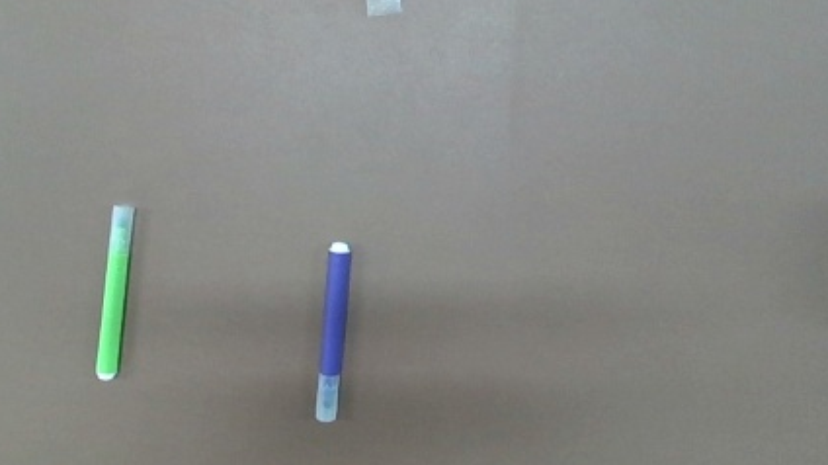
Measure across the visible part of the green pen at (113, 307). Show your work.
Physical size ≈ 13.3 cm
Edge pixels: (106, 380), (124, 205)
Apparent size = √((124 − 106)² + (380 − 205)²) = 176 px
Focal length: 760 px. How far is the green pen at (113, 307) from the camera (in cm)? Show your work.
Depth = focal length × physical size / apparent size = 760 × 13.3 / 176 = 57.4 cm
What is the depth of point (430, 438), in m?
0.557
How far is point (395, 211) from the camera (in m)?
0.541
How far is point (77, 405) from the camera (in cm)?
57.7
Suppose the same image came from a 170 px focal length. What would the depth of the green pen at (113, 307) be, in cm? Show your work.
Depth = focal length × physical size / apparent size = 170 × 13.3 / 176 = 12.8 cm
